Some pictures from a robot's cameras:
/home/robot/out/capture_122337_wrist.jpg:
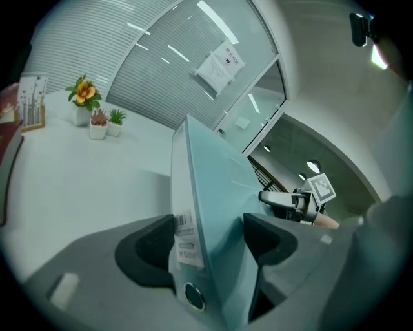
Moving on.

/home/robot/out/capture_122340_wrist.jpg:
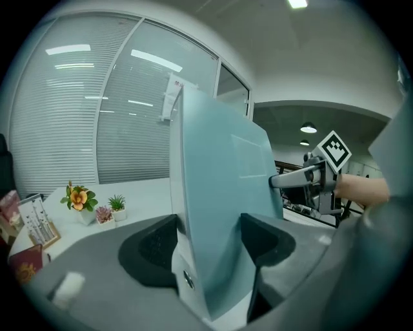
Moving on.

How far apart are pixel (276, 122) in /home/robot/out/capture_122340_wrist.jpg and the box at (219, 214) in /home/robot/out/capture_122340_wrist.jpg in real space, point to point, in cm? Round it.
542 cm

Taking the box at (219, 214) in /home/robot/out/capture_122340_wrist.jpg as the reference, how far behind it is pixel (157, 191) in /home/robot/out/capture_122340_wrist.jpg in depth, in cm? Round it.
43 cm

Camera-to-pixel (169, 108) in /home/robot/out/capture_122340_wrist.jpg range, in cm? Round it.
77 cm

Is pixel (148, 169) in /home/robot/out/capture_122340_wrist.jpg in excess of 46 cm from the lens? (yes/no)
yes

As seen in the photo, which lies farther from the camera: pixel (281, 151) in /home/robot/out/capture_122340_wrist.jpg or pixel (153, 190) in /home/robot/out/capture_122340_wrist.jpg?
pixel (281, 151) in /home/robot/out/capture_122340_wrist.jpg

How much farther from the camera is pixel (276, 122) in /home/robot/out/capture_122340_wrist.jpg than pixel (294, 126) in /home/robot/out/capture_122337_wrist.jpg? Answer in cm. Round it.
92 cm

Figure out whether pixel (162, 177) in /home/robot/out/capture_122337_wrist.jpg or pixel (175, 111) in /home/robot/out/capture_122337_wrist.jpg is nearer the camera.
pixel (162, 177) in /home/robot/out/capture_122337_wrist.jpg

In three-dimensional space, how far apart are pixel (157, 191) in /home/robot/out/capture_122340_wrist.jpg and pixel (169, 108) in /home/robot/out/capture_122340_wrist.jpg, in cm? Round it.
73 cm

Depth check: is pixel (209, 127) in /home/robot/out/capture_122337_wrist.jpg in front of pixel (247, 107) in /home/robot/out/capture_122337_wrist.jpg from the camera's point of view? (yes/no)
yes

